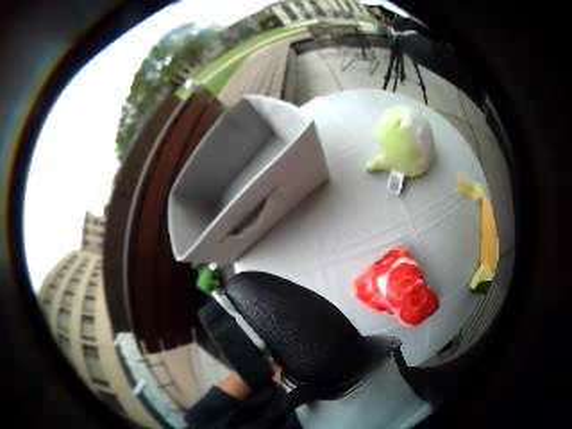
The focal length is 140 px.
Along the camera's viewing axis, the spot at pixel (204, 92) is 115.9 cm out.
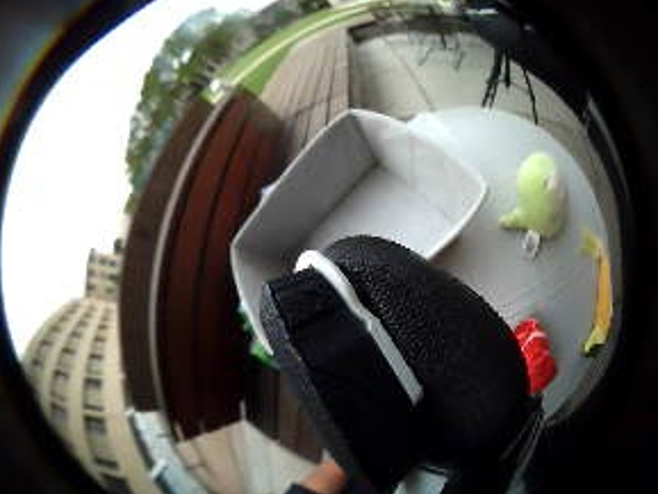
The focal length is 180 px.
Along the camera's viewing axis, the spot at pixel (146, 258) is 66.6 cm out.
